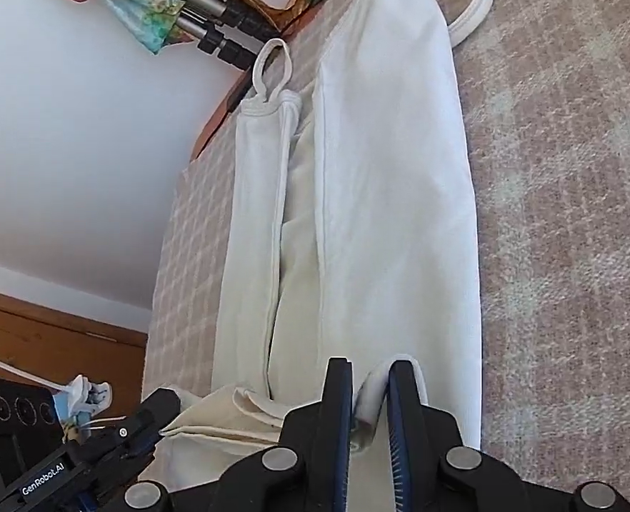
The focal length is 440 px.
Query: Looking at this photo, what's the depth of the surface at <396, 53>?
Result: 19.8 cm
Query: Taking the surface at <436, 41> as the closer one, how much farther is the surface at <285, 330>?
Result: 4.7 cm
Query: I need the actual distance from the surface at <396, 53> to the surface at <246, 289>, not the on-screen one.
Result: 17.1 cm
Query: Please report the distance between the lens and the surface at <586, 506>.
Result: 5.5 cm
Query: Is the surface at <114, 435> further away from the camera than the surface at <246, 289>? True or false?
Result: false
